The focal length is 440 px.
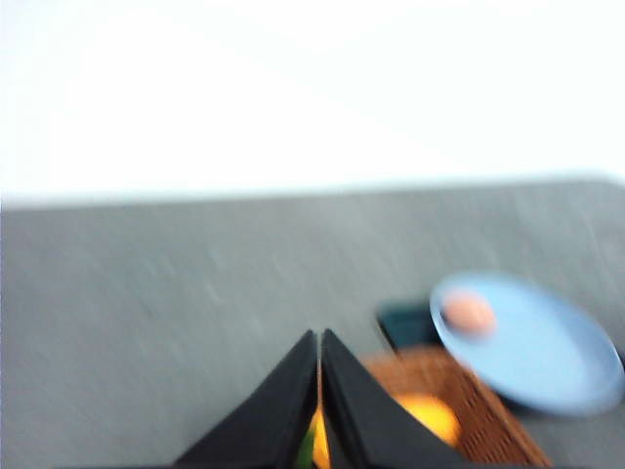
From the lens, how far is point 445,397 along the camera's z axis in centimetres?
41.4

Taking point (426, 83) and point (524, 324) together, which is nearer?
point (524, 324)

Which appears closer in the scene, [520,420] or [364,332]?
[520,420]

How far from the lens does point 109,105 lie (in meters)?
0.665

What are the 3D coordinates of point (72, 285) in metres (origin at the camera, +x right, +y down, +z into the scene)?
(-0.303, 0.062, 0.536)

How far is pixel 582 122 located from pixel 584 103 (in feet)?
0.149

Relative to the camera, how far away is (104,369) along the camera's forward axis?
0.437 m

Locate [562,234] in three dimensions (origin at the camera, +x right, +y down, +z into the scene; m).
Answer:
(0.428, 0.002, 0.803)

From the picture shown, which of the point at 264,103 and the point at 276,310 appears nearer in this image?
the point at 276,310

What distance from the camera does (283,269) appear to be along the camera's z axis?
61.5cm

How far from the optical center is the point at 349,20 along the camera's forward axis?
720 mm

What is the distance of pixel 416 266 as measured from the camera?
2.166 ft

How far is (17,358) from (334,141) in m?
0.583

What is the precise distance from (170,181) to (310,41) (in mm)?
328

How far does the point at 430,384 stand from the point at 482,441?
0.064 meters

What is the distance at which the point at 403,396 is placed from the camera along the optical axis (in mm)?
410

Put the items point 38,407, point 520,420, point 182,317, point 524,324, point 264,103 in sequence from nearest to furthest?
point 38,407
point 520,420
point 182,317
point 524,324
point 264,103

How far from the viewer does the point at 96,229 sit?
0.647 meters

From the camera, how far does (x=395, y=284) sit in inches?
24.09

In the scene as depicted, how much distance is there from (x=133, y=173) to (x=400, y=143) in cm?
49.3

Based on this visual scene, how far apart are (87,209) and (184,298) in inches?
10.61

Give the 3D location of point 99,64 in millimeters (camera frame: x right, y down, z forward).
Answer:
(-320, -240, 632)

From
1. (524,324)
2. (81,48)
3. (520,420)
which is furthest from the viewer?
(81,48)
